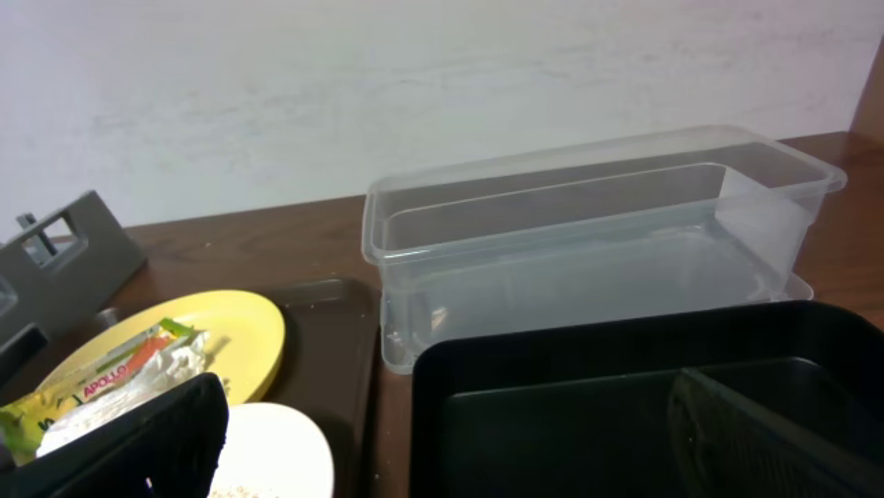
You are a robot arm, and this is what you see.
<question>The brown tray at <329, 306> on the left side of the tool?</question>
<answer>yep</answer>
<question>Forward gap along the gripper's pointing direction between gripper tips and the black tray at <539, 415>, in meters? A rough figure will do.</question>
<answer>around 0.14 meters</answer>
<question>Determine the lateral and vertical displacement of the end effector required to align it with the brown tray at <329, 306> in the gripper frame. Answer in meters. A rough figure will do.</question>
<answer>left 0.10 meters and down 0.15 meters</answer>
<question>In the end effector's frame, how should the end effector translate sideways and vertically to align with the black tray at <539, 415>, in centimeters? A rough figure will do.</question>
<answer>right 6 centimeters and down 14 centimeters</answer>
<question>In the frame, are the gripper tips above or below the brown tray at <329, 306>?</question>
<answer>below</answer>
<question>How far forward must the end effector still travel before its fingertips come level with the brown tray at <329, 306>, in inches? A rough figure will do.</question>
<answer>around 11 inches</answer>
